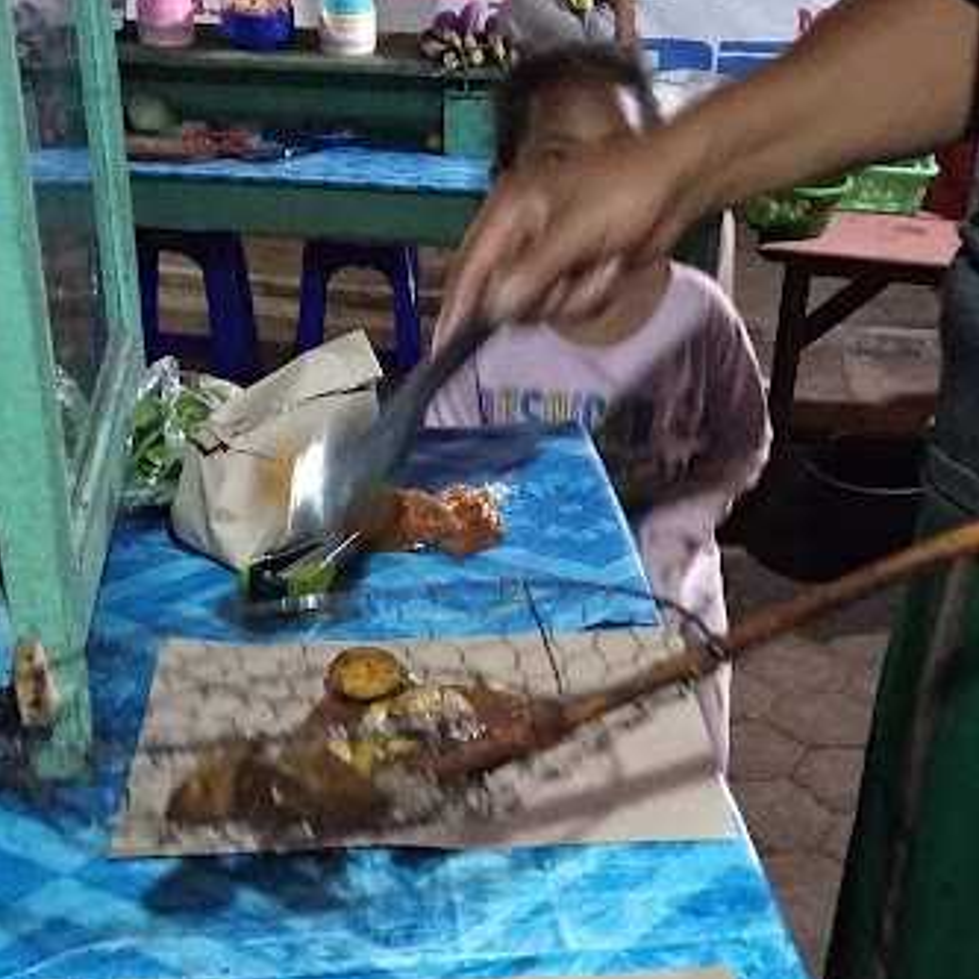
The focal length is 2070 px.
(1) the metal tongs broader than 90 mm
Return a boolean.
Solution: false
